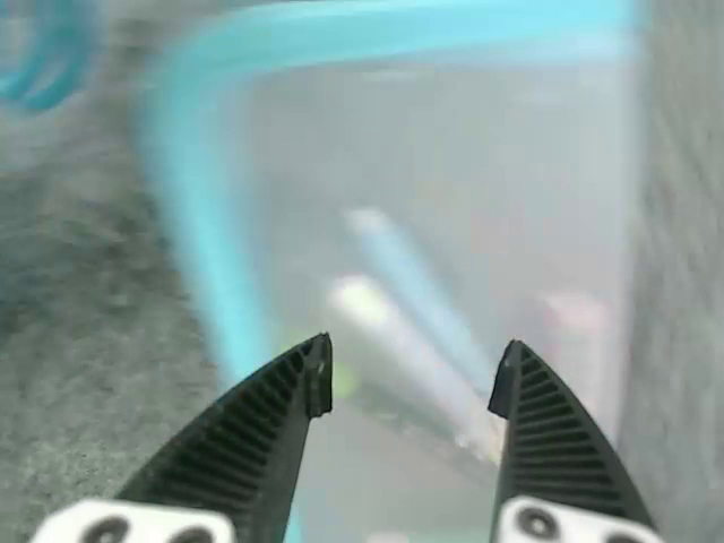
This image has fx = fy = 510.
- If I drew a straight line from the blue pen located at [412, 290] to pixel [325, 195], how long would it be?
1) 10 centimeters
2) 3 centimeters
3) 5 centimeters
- 3)
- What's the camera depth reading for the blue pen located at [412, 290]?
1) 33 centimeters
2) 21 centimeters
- 2)
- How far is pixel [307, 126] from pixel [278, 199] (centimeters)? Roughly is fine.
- 3 centimeters.
